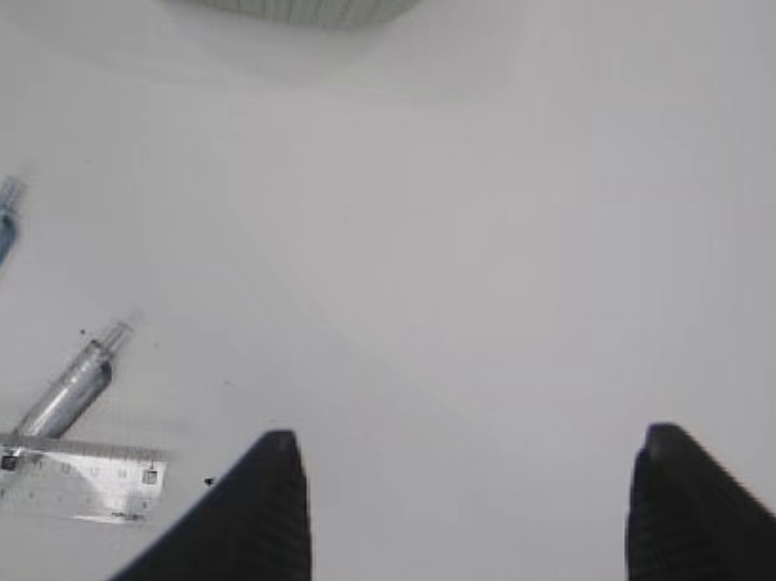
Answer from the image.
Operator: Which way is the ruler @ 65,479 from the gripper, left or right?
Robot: Left, as far as I can tell.
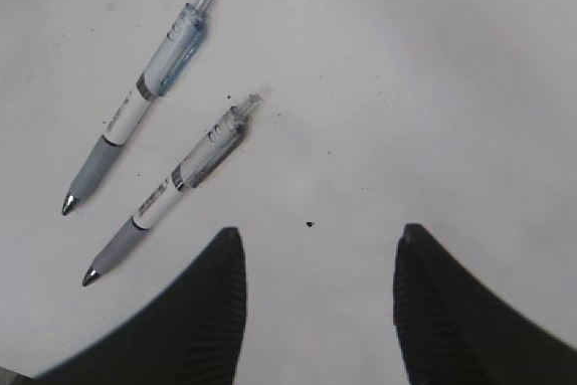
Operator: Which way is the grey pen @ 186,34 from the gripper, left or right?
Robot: Left, as far as I can tell.
